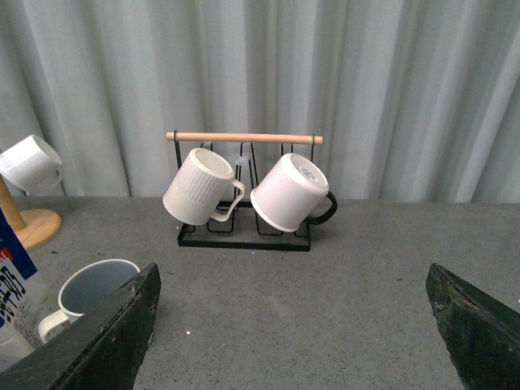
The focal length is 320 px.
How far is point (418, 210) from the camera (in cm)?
66.8
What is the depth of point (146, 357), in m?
0.375
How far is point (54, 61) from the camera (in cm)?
53.6
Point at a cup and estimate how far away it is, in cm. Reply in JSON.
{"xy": [205, 176], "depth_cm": 46.0}
